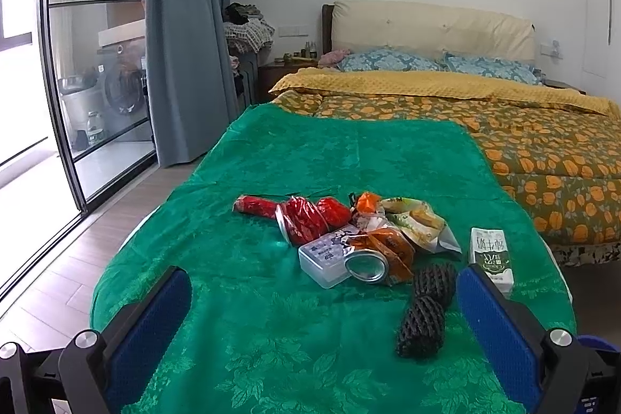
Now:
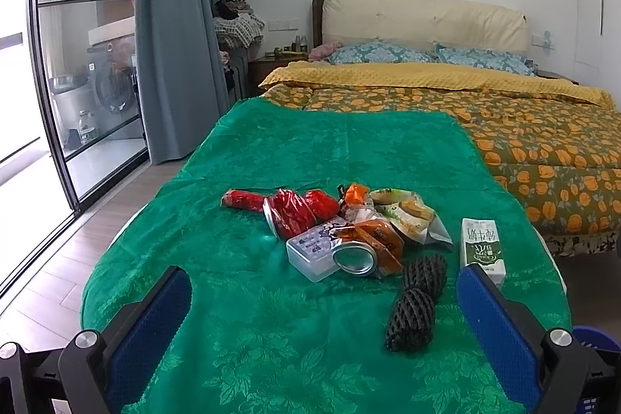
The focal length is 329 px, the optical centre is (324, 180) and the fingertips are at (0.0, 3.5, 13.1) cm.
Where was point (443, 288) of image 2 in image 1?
[453, 296]
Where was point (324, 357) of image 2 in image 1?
[336, 362]
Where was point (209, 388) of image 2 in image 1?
[221, 391]
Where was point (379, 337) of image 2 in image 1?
[390, 343]
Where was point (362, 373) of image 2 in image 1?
[373, 378]
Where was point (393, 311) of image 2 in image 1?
[404, 318]
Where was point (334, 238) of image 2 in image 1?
[347, 245]
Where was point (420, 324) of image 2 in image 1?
[431, 331]
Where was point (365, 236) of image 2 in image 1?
[377, 244]
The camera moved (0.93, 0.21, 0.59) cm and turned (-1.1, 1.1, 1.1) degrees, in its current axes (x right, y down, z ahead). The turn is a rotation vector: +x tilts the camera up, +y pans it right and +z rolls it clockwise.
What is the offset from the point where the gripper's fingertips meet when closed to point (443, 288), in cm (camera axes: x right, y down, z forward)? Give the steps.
Match in image 1: (453, 296)
Lens distortion: too large to triangulate
Estimated depth ≈ 34.0 cm
Right of the camera ≈ 13.4 cm
Down from the camera ≈ 12.2 cm
From the fingertips = (right, down, depth) - fingertips = (13.4, 12.2, 34.0) - (0.0, 3.5, 13.1) = (13.4, 8.7, 20.9) cm
Between the fingers? no
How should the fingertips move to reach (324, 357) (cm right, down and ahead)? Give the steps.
Match in image 1: (336, 362)
Lens distortion: too large to triangulate
Estimated depth ≈ 28.6 cm
Right of the camera ≈ 0.0 cm
Down from the camera ≈ 17.1 cm
From the fingertips = (right, down, depth) - fingertips = (0.0, 17.1, 28.6) - (0.0, 3.5, 13.1) = (0.0, 13.6, 15.5) cm
Between the fingers? no
